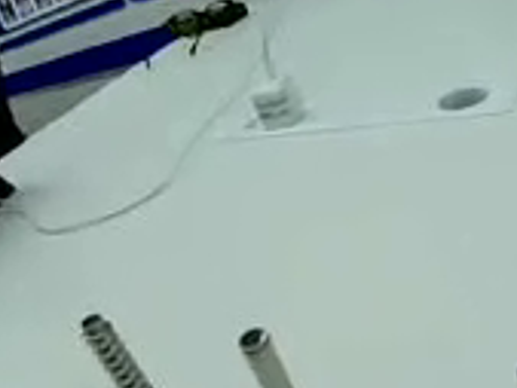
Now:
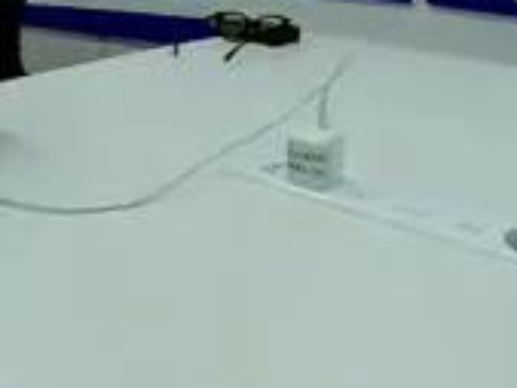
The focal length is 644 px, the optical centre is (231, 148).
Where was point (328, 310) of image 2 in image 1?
[317, 204]
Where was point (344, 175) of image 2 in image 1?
[305, 107]
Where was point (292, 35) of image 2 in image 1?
[240, 10]
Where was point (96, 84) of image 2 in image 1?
[92, 116]
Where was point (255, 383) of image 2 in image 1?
[277, 268]
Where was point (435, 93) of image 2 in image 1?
[372, 12]
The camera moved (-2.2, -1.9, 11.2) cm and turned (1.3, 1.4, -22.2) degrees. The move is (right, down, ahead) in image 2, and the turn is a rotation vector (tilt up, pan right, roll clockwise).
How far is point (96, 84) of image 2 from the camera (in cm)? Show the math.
In image 1: (92, 116)
Lens distortion: small
With the camera's turn undone = (92, 116) rotated by (-1.3, -1.4, 22.2) degrees = (96, 77)
Parallax in y = 77 − 84 = -7 px, too small to triangulate
Estimated depth ≈ 81.0 cm
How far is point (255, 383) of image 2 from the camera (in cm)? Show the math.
In image 1: (277, 268)
Lens distortion: too large to triangulate
Estimated depth ≈ 26.7 cm
